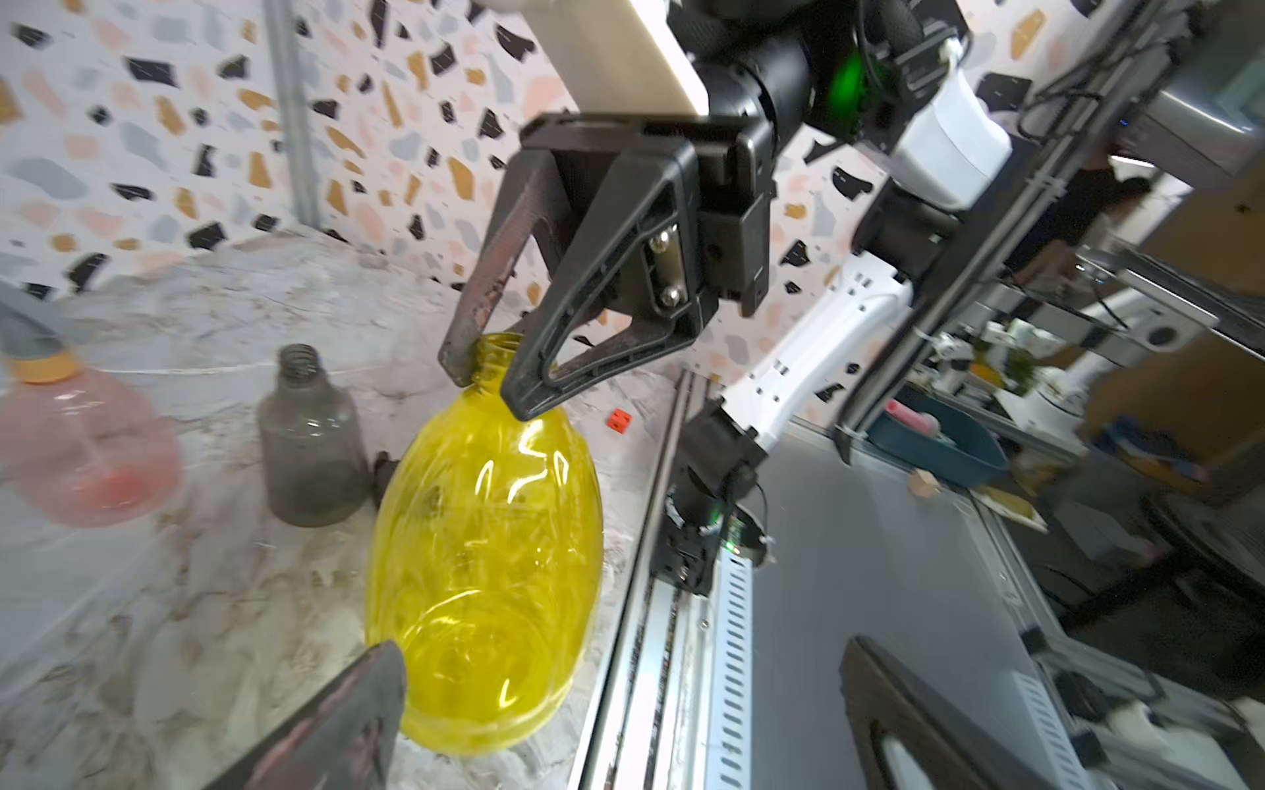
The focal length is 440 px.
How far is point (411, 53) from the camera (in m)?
0.670
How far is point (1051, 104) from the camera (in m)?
0.515
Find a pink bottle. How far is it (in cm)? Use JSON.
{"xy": [116, 467], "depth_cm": 39.0}
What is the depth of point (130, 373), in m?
0.461
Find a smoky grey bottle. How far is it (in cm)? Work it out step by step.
Pixel: (309, 426)
Endpoints: (297, 344), (323, 525)
Span in pixels = √((323 − 297)² + (525 − 344)²) = 183 px
Actual span ≈ 15.6 cm
Depth = focal length × actual span ÷ span in pixels = 440 × 15.6 ÷ 183 = 37.5 cm
